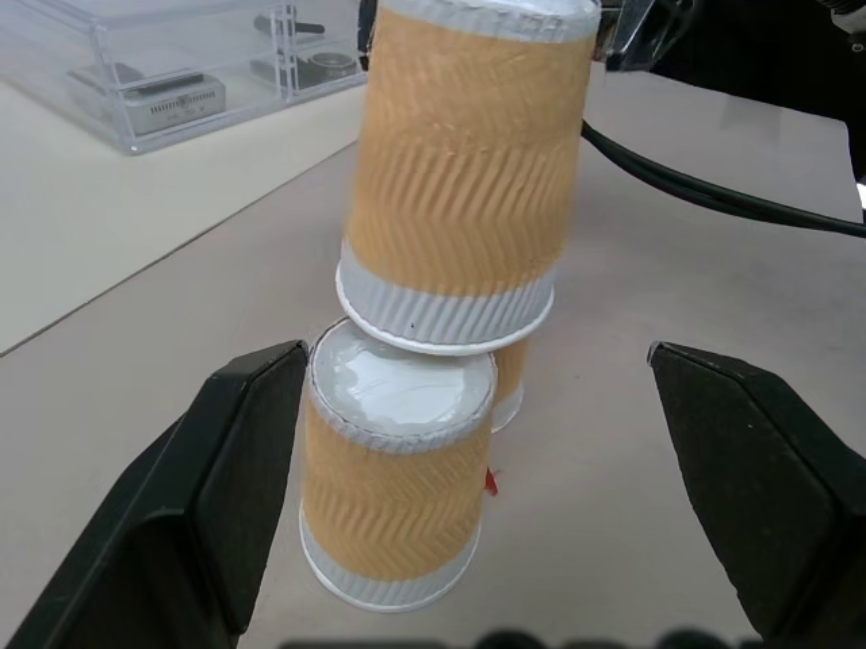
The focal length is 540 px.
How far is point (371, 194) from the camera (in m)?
0.132
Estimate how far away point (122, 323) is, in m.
0.268
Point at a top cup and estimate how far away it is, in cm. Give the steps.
Position in the image: (458, 219)
Opposite edges: (360, 153), (573, 186)
Span in pixels = sqrt((573 - 360)^2 + (186 - 153)^2) = 216 px
Actual span: about 5.4 cm
Depth = focal length * actual span / span in pixels = 540 * 5.4 / 216 = 13.5 cm
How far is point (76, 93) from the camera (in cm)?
39.1
